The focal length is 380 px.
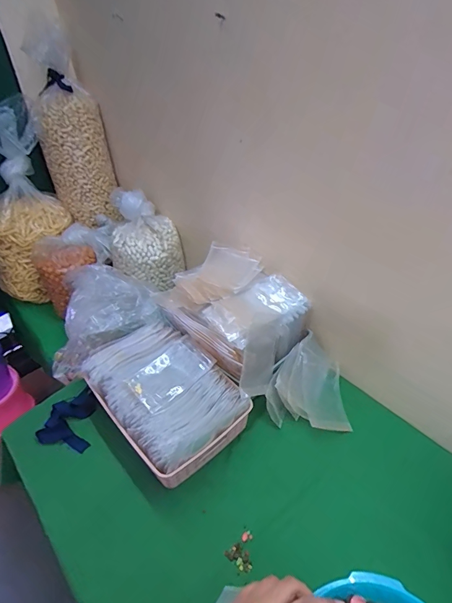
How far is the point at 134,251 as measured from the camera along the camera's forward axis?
1.123 metres

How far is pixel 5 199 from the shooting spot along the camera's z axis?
1282 millimetres

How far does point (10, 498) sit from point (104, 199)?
3.713 ft

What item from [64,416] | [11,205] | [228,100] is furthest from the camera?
[11,205]

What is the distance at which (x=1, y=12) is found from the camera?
3.928 ft

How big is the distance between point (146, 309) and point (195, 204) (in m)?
0.347

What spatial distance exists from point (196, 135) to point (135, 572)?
99.3 centimetres

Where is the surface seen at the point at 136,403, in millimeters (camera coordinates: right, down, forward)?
(-174, 200, 740)

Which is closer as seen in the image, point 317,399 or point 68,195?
point 317,399

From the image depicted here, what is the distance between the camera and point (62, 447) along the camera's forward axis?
0.782 metres

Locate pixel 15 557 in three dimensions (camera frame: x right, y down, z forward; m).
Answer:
(-0.704, 0.855, 1.270)

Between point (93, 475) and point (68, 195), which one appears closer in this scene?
point (93, 475)

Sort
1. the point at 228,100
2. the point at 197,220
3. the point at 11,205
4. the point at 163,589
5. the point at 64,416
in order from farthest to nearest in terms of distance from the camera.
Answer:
the point at 11,205 > the point at 197,220 > the point at 228,100 > the point at 64,416 > the point at 163,589

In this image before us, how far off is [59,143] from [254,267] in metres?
0.844

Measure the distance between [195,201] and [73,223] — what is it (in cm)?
46.3

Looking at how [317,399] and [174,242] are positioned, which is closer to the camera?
[317,399]

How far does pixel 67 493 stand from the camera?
741 mm

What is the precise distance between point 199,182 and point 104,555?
0.906 metres

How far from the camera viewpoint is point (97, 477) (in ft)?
2.467

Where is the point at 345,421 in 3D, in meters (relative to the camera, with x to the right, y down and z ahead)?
(0.249, 0.251, 0.792)

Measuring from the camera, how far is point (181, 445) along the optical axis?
0.638 m

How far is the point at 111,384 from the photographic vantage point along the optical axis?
783 mm

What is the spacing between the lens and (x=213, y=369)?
0.795 m
